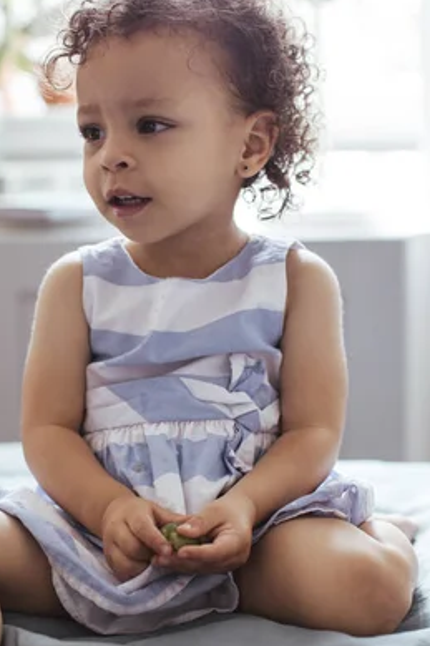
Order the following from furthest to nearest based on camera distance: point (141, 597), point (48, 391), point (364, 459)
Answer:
point (364, 459), point (48, 391), point (141, 597)

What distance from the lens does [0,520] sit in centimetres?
106

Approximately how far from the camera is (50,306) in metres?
1.23

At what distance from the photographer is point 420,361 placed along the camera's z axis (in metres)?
2.06

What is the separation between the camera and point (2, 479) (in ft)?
4.66

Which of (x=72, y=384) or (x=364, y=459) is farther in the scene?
(x=364, y=459)

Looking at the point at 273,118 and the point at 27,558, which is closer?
the point at 27,558

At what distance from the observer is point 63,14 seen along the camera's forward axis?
129 cm

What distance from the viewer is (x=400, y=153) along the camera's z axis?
7.75 feet

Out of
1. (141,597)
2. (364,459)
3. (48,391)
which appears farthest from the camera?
(364,459)

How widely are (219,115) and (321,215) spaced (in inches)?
37.1

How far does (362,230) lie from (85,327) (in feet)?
3.06

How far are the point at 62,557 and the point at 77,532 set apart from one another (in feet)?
0.26

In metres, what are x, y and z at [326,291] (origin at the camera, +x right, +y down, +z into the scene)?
(0.10, -0.03, 1.23)

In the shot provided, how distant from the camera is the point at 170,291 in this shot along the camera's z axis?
1.22m

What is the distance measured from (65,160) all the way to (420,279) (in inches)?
32.2

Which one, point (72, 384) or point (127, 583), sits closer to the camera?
point (127, 583)

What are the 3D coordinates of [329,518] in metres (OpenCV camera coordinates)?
(0.09, 0.16, 1.07)

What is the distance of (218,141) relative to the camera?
3.92 feet

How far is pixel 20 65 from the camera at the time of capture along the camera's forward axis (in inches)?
95.9

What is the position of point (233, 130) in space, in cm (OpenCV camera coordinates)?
(2, -17, 121)

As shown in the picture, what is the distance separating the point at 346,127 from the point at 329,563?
4.78 ft

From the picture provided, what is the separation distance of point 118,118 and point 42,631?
0.43 m
